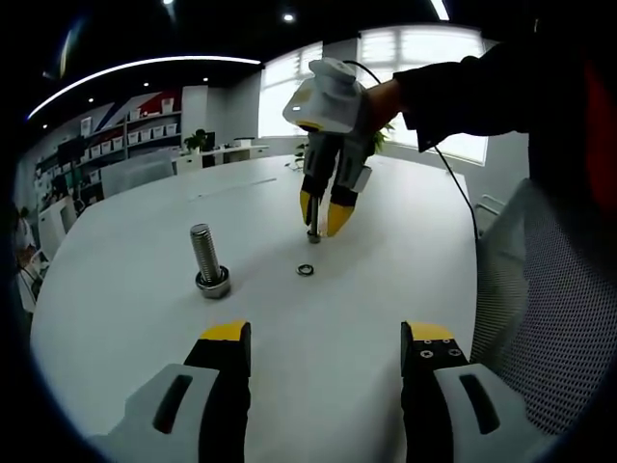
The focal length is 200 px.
Which object, the point at 470,272 or the point at 406,151, has more distance to the camera?
Answer:
point at 406,151
Which object, the point at 232,120 or the point at 377,279, has more distance to the camera?
Answer:
point at 232,120
Which object, the point at 487,269 or the point at 255,358, has more distance to the camera?
Answer:
point at 487,269
